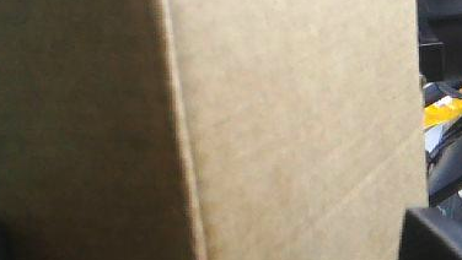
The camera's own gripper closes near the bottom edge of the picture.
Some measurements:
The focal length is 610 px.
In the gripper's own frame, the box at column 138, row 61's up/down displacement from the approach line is 46 millimetres up.
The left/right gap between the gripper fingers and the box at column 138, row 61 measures 11 millimetres left.
